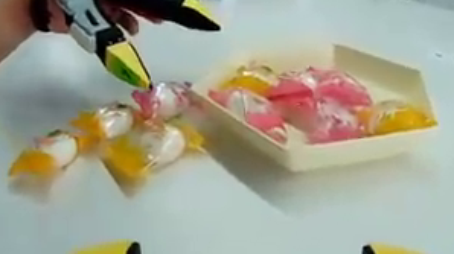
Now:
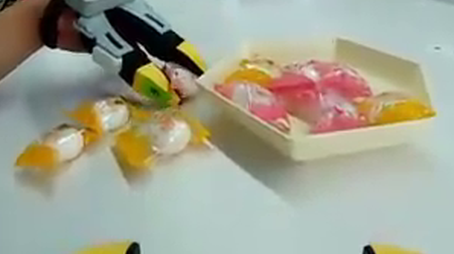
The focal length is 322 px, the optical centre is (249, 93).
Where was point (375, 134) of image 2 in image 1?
[375, 144]
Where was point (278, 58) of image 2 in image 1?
[275, 65]
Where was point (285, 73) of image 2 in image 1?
[283, 81]
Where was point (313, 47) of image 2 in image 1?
[311, 54]
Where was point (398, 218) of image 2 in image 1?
[397, 231]
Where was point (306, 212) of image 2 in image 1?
[303, 224]
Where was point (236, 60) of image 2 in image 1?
[233, 66]
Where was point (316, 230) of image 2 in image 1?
[312, 244]
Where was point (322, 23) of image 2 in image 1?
[321, 29]
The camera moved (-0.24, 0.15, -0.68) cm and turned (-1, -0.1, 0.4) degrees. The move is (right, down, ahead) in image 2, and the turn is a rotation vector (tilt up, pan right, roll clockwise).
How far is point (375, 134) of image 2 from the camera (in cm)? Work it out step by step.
Same point in image 1: (375, 144)
Lens distortion: too large to triangulate
Depth ~ 20.1 cm
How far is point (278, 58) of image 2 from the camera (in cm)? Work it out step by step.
Same point in image 1: (275, 65)
Lens distortion: small
Without the rotation = (275, 65) rotated by (1, 0.1, -0.4) degrees = (275, 59)
Parallax in x = 275 - 278 = -3 px, too small to triangulate
Depth ~ 36.3 cm
